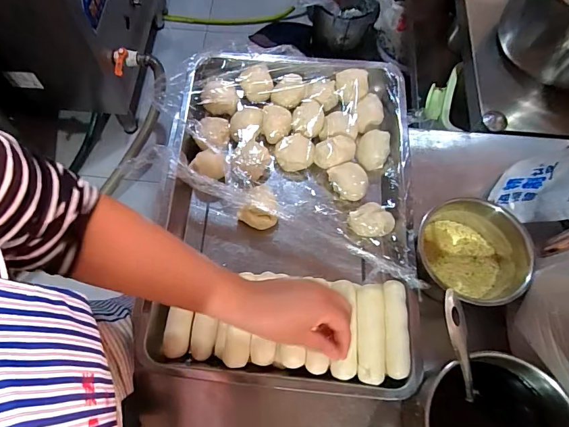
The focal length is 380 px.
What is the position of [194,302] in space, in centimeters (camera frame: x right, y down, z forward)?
(-9.0, 8.8, 36.9)

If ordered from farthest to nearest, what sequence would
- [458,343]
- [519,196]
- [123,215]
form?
1. [519,196]
2. [458,343]
3. [123,215]

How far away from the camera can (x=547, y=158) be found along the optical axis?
0.561m

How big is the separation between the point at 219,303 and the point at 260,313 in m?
0.042

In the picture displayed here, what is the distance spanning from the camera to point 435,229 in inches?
22.35

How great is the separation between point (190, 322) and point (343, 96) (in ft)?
1.344

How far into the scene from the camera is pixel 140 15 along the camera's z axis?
154.9 cm

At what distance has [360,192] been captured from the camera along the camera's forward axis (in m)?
0.554

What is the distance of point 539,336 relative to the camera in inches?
17.98

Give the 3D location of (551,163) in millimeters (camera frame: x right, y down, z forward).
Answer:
(358, -68, 554)

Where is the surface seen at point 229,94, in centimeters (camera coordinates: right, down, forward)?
(-9.0, -19.2, 60.8)

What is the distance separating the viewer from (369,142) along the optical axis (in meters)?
0.595

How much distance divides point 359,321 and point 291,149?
10.38 inches

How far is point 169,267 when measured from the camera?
0.361 metres

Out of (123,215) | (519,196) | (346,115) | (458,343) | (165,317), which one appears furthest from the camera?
(346,115)

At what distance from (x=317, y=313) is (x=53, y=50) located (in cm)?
139.2

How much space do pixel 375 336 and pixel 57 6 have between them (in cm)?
134.7

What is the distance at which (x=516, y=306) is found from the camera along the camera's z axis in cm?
48.5

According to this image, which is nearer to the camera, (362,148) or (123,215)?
(123,215)

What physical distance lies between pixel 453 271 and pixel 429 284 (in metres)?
0.078

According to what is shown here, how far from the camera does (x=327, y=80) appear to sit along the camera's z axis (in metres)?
0.622
